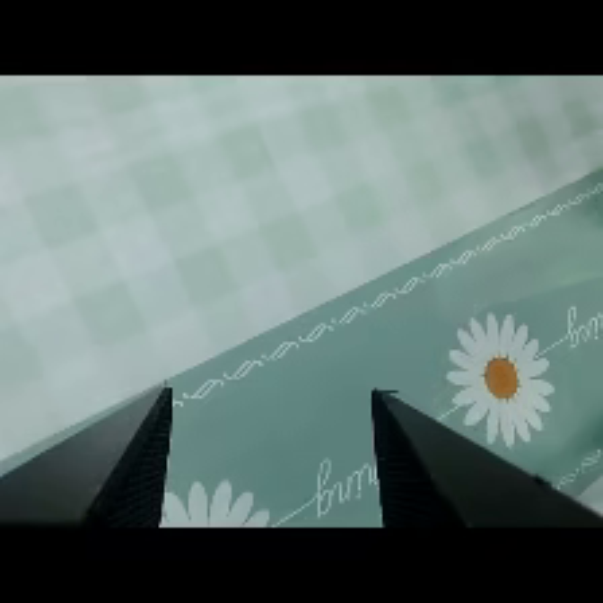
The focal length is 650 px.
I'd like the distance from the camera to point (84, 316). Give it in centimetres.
44.0 centimetres
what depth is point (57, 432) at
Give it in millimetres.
420 millimetres
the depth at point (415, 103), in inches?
23.3 inches
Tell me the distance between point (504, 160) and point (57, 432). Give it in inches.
18.6 inches
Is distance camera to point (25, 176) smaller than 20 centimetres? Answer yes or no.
no
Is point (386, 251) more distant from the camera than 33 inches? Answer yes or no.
no
